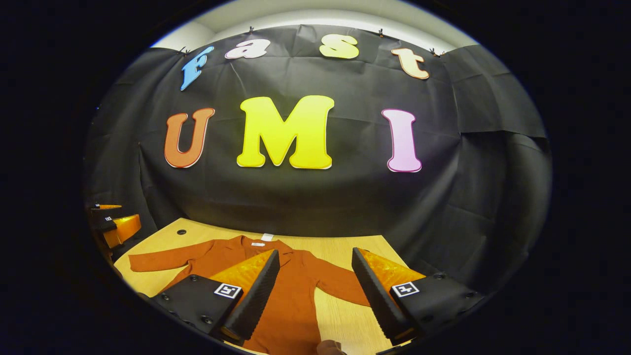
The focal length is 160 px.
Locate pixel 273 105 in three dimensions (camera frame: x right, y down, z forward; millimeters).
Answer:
(-174, -349, 563)

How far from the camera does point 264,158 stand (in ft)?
1.926

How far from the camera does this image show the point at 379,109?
60.0 cm

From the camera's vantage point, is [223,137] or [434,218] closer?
[223,137]

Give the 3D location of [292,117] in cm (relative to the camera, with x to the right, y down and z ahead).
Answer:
(-9.6, -28.4, 57.4)

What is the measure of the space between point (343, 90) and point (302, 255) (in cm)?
77.6

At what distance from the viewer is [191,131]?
21.15 inches

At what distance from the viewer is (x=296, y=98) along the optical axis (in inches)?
22.41

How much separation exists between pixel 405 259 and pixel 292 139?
3.107ft

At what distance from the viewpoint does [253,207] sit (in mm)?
617

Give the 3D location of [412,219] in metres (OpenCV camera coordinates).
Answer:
(0.487, 0.218, 0.682)

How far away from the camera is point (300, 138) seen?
1.922ft

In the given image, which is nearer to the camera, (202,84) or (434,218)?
(202,84)

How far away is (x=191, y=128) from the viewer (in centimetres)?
53.5

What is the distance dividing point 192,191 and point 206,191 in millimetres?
90

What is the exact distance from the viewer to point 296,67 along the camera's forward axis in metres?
0.549

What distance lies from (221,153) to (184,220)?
0.531 m

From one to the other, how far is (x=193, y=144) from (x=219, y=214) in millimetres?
393

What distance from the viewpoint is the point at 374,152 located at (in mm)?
612

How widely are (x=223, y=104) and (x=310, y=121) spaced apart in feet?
1.347
